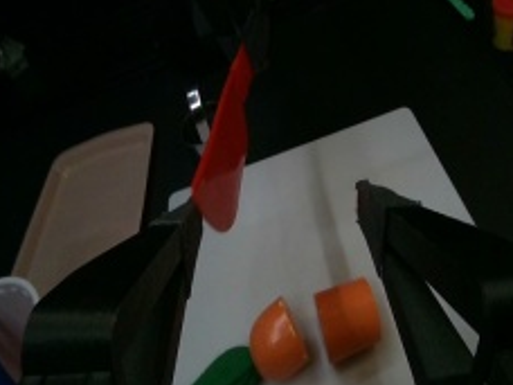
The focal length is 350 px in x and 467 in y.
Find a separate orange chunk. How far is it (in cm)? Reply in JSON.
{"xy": [349, 316], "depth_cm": 25.6}
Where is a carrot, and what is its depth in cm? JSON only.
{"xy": [289, 334], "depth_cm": 25.5}
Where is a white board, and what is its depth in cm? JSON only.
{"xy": [408, 165], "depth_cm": 36.3}
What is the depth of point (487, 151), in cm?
35.2
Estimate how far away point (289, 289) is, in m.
0.320
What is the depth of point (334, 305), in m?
0.261
